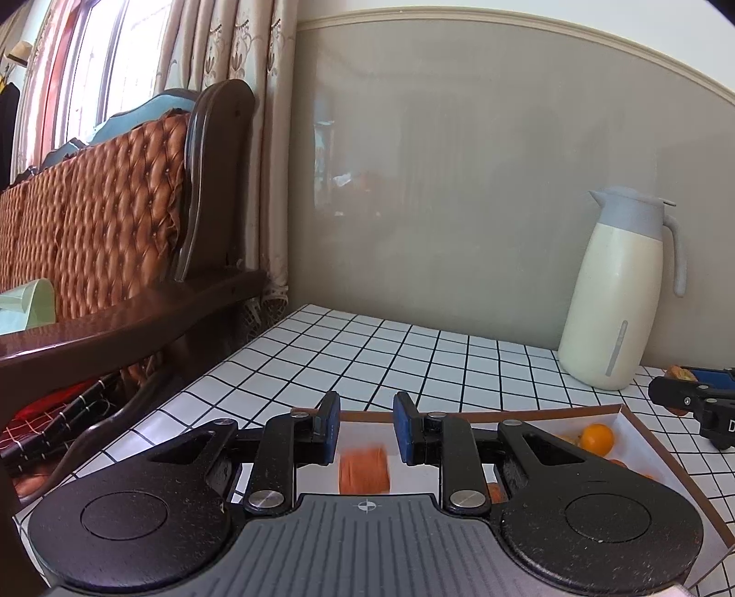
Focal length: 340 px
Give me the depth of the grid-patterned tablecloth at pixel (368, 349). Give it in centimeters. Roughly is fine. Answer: Around 47 centimeters.
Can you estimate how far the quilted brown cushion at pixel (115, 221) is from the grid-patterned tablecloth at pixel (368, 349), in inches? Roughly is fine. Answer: Around 20 inches.
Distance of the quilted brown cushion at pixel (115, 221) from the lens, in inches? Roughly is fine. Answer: Around 19 inches.
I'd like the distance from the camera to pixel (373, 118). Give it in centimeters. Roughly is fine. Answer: Around 51 centimeters.
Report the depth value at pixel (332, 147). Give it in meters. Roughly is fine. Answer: Around 0.55 meters.
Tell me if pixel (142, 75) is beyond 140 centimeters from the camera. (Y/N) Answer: N.
